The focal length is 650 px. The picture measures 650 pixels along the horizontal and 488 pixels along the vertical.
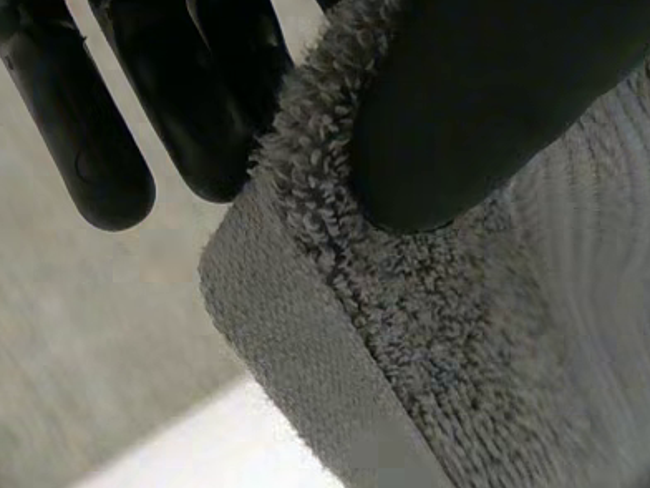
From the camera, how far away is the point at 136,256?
660mm

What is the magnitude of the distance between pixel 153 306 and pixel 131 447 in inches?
5.95

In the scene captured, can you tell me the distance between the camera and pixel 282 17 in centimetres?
66.3

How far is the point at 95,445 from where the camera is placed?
677mm

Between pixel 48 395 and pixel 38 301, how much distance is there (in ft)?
0.323

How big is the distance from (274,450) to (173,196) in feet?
0.899

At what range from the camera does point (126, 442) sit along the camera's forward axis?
2.247ft

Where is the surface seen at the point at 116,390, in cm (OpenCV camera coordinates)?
(-21.6, 15.2, 67.5)

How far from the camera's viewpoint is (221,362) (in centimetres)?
69.9

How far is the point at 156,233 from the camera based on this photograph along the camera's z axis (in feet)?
2.173

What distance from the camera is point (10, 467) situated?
65.7cm

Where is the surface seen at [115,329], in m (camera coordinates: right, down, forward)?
(-0.216, 0.087, 0.665)

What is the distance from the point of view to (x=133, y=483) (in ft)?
2.009

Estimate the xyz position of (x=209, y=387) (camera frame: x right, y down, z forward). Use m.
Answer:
(-0.123, 0.153, 0.700)

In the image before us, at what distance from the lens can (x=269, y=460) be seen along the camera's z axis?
0.525m
